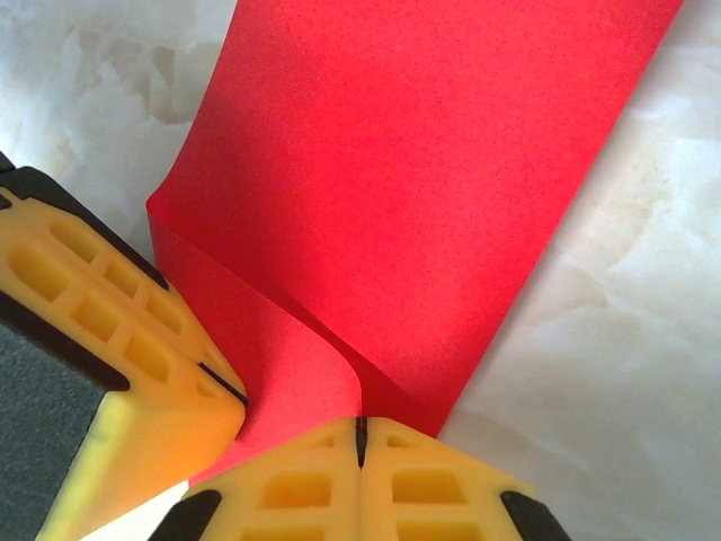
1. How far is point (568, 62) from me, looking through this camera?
3.3 inches
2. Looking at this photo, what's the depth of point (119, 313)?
3.3 inches
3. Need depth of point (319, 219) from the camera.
4.1 inches
